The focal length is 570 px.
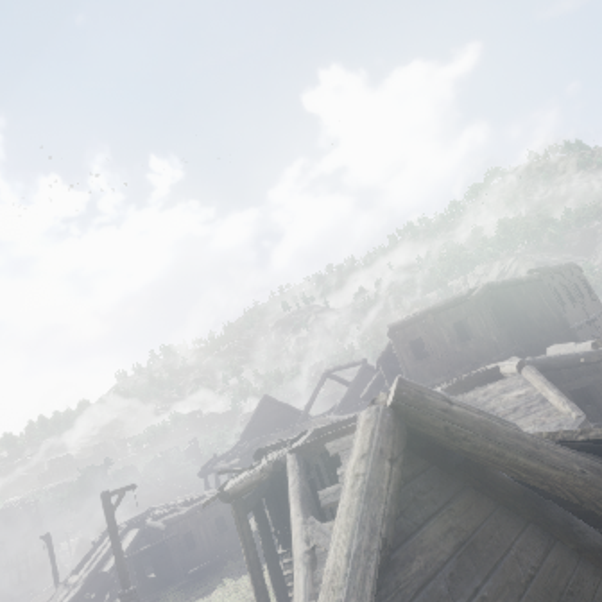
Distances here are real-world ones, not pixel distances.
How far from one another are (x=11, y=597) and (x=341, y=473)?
2710 inches

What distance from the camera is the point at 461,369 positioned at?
27161 mm

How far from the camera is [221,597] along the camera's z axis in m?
29.5

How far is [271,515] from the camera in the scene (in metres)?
22.1

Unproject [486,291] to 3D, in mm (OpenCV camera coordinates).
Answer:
(8422, -688, 27913)

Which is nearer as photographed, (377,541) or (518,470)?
(377,541)

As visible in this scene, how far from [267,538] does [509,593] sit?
14.7 m

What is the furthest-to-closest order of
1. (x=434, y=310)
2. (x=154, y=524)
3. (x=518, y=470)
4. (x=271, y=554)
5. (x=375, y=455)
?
(x=154, y=524)
(x=434, y=310)
(x=271, y=554)
(x=518, y=470)
(x=375, y=455)

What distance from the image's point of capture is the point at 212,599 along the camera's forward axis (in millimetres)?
30028

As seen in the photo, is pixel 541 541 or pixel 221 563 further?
pixel 221 563

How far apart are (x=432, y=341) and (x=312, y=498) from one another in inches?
500

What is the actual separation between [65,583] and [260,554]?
14334mm

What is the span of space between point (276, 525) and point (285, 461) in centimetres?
529

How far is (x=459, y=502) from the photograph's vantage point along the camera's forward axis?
631 cm

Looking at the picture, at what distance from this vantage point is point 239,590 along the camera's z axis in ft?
96.2

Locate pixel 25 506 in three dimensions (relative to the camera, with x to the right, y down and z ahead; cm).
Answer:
(-3834, 2762, 8140)

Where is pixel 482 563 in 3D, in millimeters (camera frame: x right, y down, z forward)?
(1672, 2418, 6169)

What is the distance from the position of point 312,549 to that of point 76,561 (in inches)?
2410

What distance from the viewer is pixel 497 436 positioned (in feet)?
18.1

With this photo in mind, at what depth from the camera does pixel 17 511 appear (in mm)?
78502

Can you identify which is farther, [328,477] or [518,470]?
[328,477]

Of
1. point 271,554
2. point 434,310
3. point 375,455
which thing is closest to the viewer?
point 375,455

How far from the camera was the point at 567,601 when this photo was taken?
282 inches
